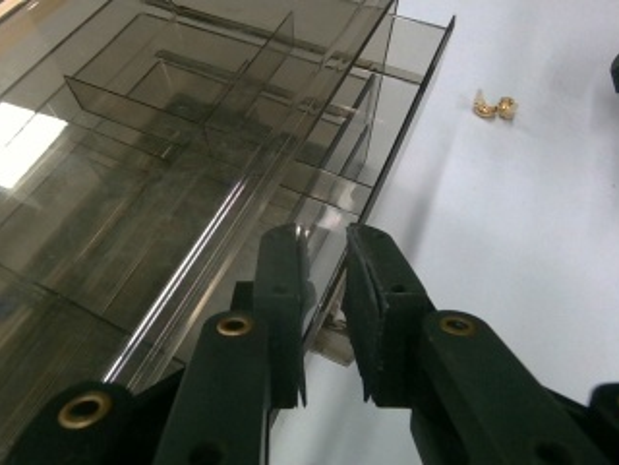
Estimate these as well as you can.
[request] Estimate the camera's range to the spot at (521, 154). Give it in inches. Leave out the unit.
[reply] 10.2
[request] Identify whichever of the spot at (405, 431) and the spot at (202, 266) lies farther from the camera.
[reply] spot at (405, 431)
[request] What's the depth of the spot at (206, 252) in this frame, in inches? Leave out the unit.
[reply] 3.5
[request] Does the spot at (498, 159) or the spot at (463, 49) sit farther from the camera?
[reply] spot at (463, 49)
